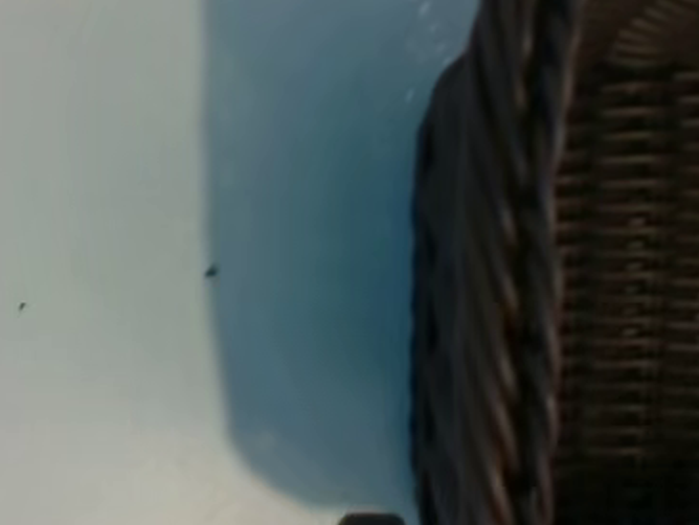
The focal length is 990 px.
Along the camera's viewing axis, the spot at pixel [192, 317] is 201 mm out.
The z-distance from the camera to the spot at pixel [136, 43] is 189 mm.
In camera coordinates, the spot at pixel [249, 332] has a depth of 204 mm.
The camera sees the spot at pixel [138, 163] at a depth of 193 mm.
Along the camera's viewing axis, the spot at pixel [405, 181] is 211 mm out.
